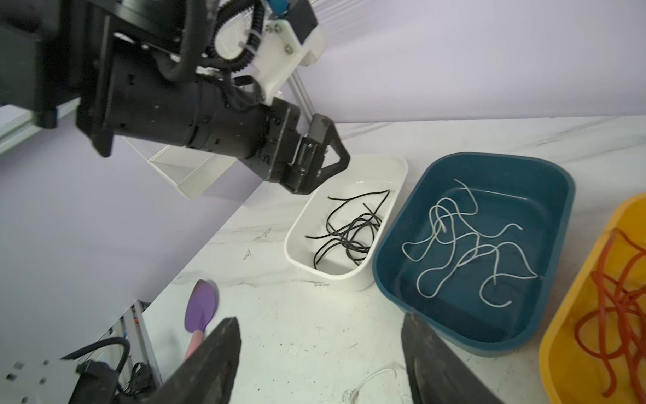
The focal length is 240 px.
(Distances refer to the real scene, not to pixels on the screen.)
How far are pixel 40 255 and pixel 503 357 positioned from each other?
774mm

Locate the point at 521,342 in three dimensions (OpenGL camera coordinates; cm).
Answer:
(16.2, -10.7, -20.3)

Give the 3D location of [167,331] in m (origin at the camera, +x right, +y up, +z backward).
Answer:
(-0.316, -0.245, -0.488)

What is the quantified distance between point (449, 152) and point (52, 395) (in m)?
0.654

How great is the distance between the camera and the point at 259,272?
0.485 meters

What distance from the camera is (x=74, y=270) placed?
1.651 ft

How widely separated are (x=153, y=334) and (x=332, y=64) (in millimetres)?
747

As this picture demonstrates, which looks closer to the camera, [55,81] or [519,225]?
[55,81]

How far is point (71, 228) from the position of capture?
0.486 m

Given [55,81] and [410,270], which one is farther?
[410,270]

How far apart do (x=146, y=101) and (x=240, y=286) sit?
408mm

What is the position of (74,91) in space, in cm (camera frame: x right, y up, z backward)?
(-14.7, 6.1, -13.5)

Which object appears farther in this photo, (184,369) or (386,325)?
(386,325)

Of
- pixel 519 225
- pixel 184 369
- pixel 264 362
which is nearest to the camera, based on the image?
pixel 184 369

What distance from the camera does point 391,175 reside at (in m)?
0.460

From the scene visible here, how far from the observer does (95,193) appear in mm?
500

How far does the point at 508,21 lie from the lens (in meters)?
0.388

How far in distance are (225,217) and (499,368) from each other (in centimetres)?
67.5

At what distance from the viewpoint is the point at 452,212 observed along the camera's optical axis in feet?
1.241

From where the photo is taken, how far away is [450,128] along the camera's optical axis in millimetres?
515

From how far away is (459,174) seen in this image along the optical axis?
1.262 ft

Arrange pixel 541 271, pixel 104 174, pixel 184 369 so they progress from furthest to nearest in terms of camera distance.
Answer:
1. pixel 104 174
2. pixel 541 271
3. pixel 184 369

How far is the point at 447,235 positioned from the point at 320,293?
8.43 inches
